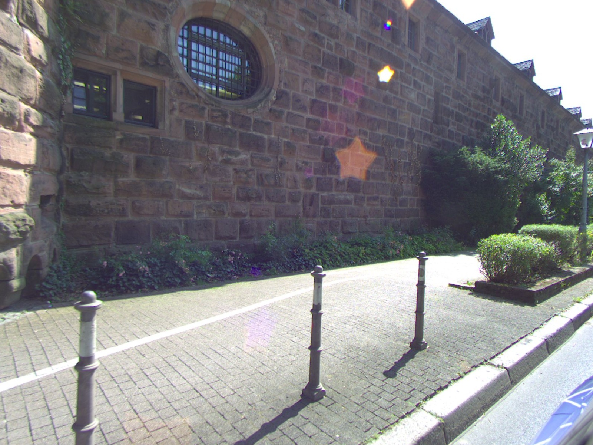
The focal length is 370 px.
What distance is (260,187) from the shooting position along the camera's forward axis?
8.86 metres

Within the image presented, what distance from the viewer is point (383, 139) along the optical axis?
12225mm

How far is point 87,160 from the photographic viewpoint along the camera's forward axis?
20.1 feet

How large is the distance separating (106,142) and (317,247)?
512 cm

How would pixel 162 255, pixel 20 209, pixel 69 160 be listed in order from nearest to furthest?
1. pixel 20 209
2. pixel 69 160
3. pixel 162 255

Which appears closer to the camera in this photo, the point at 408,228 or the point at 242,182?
the point at 242,182

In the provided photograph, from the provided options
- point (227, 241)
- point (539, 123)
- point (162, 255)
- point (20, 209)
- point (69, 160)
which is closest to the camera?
point (20, 209)

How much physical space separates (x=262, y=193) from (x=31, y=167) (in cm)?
508

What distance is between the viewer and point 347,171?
36.1ft

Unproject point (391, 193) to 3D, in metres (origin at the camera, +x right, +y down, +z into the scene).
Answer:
(3.23, -0.94, 12.73)

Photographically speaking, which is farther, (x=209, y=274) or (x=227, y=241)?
(x=227, y=241)

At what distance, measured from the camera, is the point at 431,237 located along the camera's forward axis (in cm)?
1210

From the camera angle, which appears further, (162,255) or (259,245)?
(259,245)

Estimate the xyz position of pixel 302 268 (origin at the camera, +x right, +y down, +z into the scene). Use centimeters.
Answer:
(14, 95, 785)

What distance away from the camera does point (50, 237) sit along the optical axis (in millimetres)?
5080

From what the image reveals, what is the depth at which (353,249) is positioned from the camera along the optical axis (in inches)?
369

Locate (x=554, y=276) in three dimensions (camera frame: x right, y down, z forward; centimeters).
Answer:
(453, 91, 669)

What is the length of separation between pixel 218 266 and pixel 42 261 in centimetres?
292

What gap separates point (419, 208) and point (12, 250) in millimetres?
12745

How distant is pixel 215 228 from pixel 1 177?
14.5ft

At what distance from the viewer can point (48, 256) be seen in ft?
16.4

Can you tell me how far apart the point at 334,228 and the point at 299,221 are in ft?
5.29

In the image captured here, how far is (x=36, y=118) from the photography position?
4.40m
